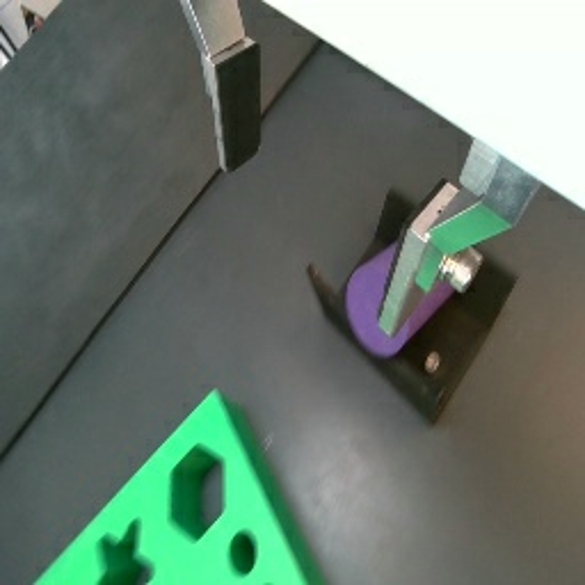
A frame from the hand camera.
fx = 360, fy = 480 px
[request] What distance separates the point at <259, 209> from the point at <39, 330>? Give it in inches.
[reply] 10.8
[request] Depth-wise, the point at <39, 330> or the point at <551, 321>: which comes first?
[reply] point at <551, 321>
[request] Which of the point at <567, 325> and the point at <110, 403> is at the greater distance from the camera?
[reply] point at <110, 403>
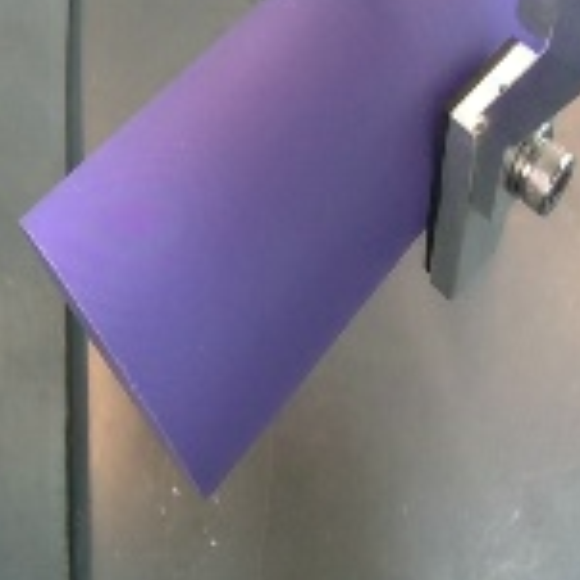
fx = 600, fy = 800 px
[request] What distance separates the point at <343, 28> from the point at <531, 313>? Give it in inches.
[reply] 7.6
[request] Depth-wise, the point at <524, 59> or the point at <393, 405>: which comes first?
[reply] point at <524, 59>
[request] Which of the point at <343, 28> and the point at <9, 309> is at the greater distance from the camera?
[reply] point at <9, 309>
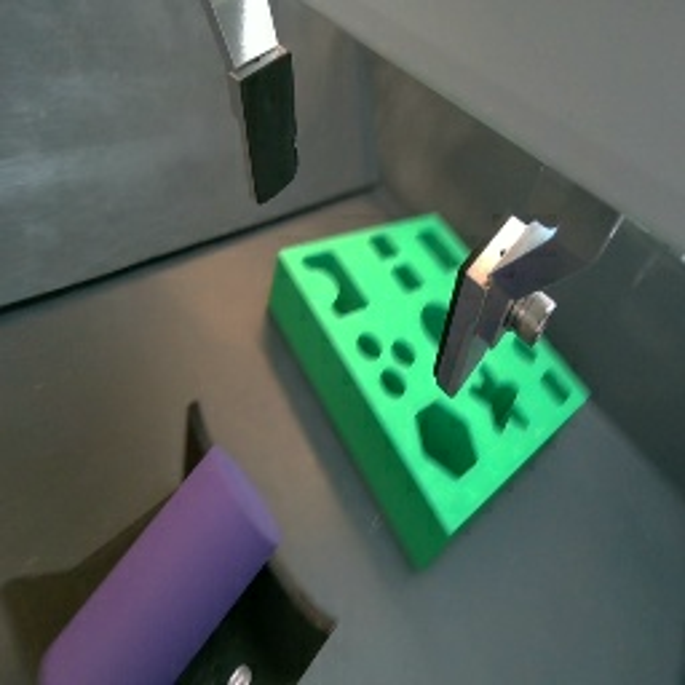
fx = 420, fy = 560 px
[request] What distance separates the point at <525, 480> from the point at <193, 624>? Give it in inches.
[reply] 12.8
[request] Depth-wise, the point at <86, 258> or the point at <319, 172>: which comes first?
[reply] point at <86, 258>
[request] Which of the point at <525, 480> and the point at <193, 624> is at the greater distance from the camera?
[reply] point at <525, 480>
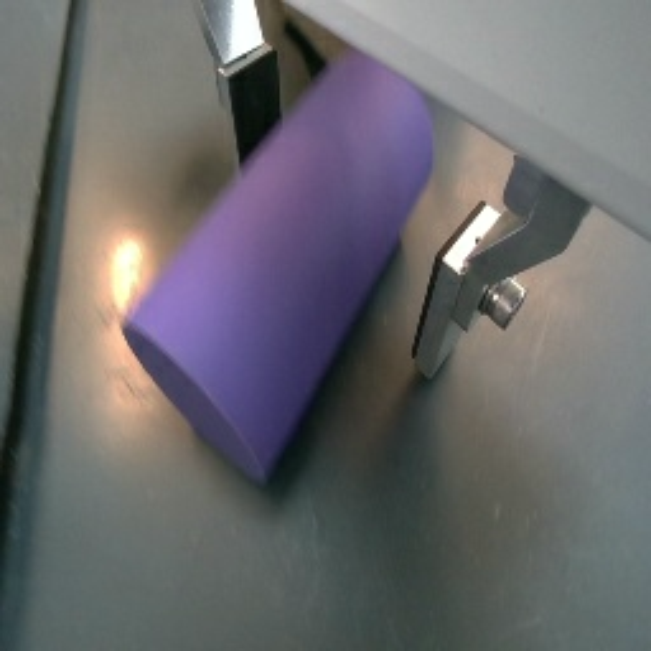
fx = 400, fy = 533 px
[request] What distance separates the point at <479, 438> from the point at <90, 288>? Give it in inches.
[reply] 6.1
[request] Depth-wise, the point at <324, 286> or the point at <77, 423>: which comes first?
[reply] point at <324, 286>
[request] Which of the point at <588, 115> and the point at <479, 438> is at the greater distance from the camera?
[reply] point at <479, 438>
